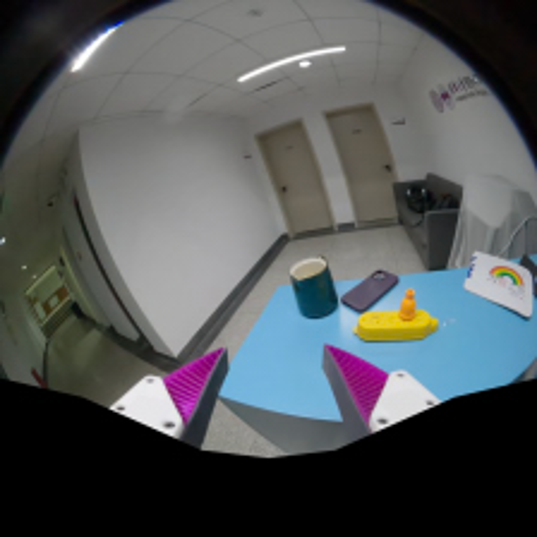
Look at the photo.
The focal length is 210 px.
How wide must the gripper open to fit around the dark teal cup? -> Around 8.1 cm
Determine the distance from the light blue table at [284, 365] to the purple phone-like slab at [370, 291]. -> Around 27.7 cm
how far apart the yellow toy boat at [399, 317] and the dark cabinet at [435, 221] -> Around 152.3 cm
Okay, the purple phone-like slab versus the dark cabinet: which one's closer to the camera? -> The purple phone-like slab
